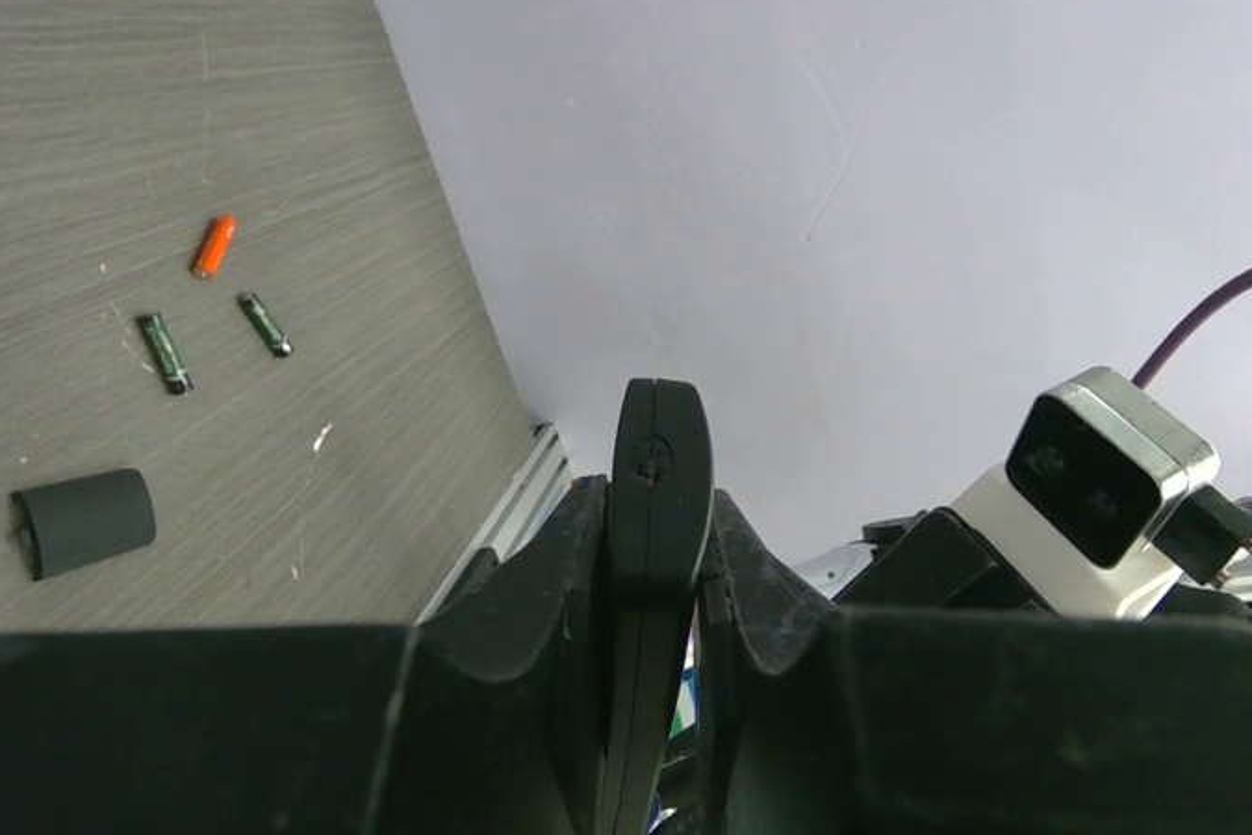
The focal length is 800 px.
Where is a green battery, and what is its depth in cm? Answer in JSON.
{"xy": [156, 334], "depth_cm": 40.6}
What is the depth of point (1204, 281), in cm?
69.4
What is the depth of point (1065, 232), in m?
0.697
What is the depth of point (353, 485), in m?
0.536
